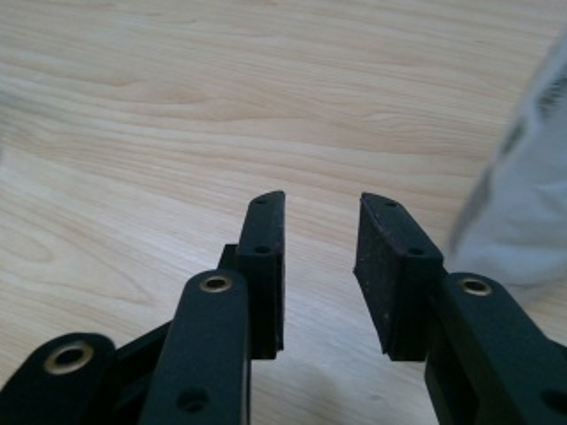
How far from the spot at x=367, y=261 is the spot at x=277, y=209 in cm? Number only.
2.5

How far back from the spot at x=367, y=261 is the spot at x=442, y=121 along the optical axis in cm? Number only.
13.2

What's the 3D distance the spot at x=442, y=121 to the spot at x=364, y=259 in cm? Number only.
16.2

